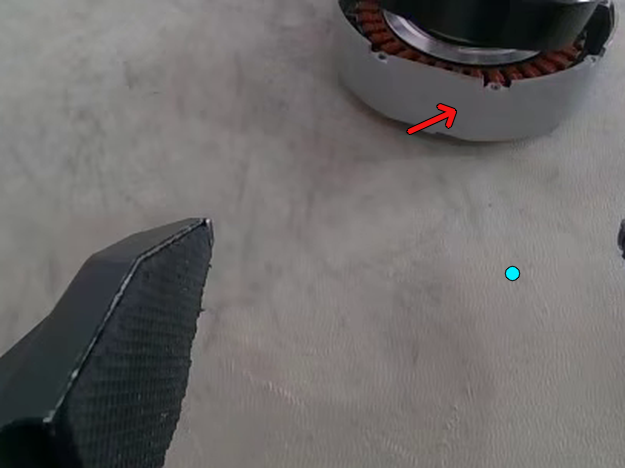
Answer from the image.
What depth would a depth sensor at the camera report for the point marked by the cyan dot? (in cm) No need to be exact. Approx. 16cm
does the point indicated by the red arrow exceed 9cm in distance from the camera Yes
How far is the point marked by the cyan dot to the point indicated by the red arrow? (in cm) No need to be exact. Approx. 5cm
